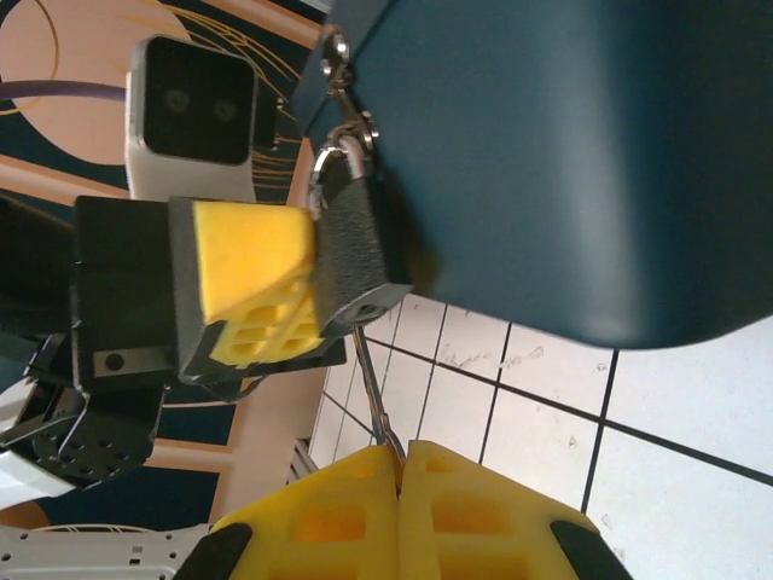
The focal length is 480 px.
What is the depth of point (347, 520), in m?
0.071
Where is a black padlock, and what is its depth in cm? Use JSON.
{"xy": [360, 278], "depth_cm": 10.5}
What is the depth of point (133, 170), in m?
0.184
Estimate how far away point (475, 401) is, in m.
0.383
